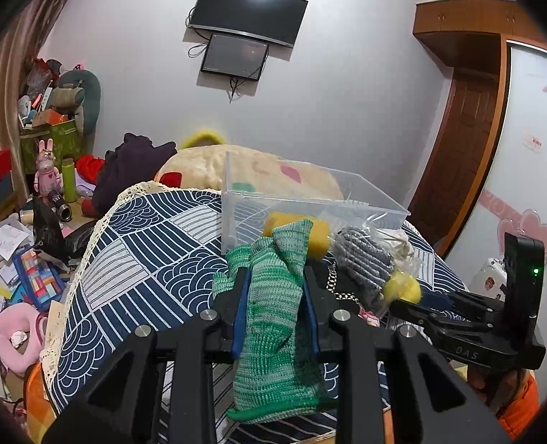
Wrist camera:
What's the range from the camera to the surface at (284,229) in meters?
0.124 m
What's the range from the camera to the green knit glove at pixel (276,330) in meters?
0.084 m
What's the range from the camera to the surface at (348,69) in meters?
1.346 m
